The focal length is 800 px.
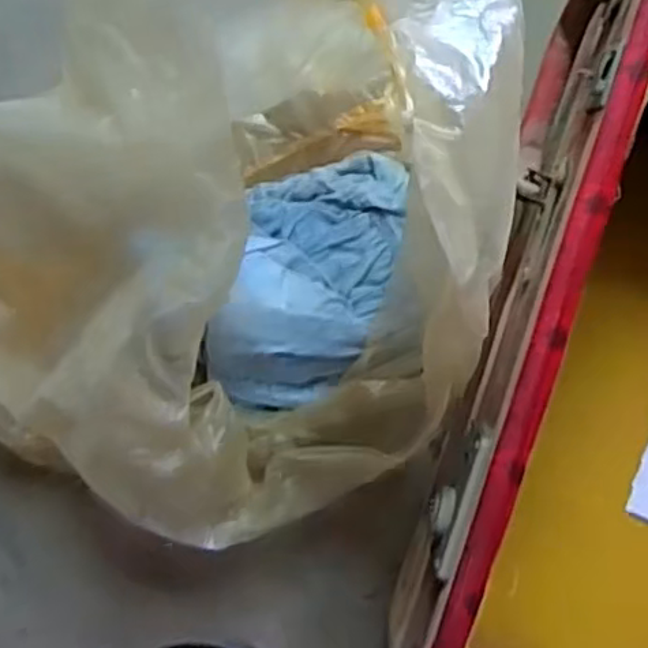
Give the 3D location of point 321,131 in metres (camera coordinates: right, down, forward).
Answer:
(-0.002, -0.134, 0.539)

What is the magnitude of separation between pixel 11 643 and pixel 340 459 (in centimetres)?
30.3

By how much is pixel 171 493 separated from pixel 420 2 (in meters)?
0.333

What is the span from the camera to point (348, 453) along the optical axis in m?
0.503

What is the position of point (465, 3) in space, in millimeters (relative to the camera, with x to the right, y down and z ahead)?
(60, -135, 321)

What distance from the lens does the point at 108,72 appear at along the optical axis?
385mm

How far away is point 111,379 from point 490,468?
0.210 metres

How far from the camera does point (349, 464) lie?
503 mm

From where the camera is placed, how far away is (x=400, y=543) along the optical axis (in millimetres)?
545

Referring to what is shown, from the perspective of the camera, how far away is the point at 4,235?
1.659ft

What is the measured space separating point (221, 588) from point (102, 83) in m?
0.359

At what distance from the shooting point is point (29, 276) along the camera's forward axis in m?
0.520

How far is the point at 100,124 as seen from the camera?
405mm

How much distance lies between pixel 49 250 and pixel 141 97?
167mm

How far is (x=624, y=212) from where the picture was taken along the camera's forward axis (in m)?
0.511

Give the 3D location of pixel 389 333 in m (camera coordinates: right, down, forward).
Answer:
(0.040, 0.004, 0.487)

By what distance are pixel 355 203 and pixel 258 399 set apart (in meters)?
0.143

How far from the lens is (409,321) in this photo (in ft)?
1.588
